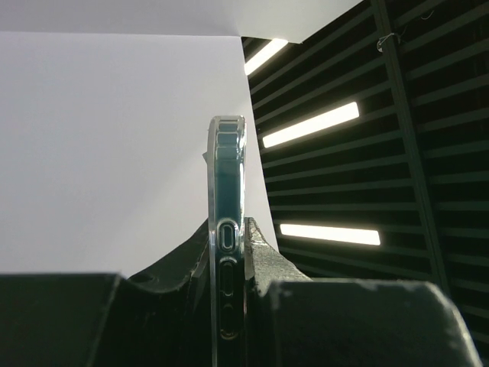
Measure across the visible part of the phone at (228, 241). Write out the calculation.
Real size ≈ 1.0 cm
Edge pixels: (209, 241), (243, 241)
Size in pixels = 243 − 209 = 34 px
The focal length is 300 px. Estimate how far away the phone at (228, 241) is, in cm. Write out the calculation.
Distance = focal length × real size ÷ size in pixels = 300 × 1.0 ÷ 34 = 8.8 cm
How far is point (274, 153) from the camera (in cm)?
306.2
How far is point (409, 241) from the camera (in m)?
2.056
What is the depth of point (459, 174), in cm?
162.3
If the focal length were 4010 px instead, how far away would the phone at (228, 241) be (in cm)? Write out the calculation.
Distance = focal length × real size ÷ size in pixels = 4010 × 1.0 ÷ 34 = 117.9 cm
